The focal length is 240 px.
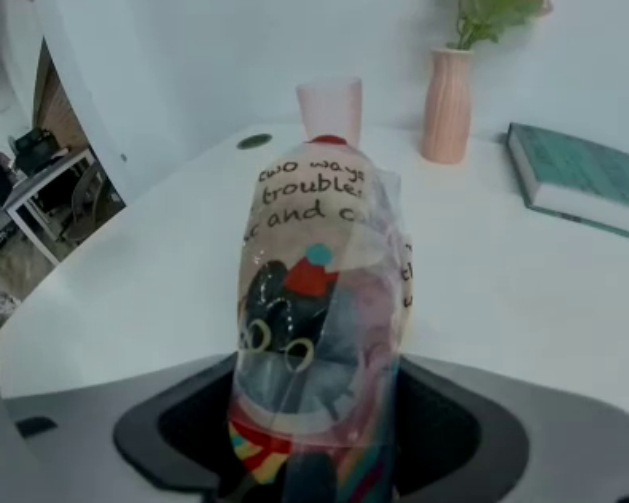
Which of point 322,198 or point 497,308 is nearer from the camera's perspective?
point 322,198

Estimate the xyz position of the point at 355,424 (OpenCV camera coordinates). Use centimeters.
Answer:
(1.4, 6.0, 7.3)

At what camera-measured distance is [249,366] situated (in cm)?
8.0

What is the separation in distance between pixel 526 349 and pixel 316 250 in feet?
0.48

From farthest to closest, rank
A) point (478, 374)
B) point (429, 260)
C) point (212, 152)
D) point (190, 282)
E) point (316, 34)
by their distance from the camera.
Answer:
1. point (212, 152)
2. point (316, 34)
3. point (190, 282)
4. point (429, 260)
5. point (478, 374)

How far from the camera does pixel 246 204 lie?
0.26 m

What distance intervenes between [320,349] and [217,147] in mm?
463

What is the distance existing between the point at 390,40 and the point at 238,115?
0.38 meters

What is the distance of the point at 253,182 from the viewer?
29.8cm

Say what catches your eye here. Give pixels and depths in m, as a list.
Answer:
- umbrella (322, 314): 0.080 m

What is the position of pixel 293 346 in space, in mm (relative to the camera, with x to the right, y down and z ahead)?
(-7, 32, 78)

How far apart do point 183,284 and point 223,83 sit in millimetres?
500

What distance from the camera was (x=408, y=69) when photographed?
0.29 meters

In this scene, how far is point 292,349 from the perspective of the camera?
78 mm

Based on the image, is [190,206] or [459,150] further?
[190,206]

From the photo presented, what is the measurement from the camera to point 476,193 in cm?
21.6

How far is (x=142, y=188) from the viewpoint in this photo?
67.8 cm

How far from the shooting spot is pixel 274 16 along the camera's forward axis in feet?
1.01
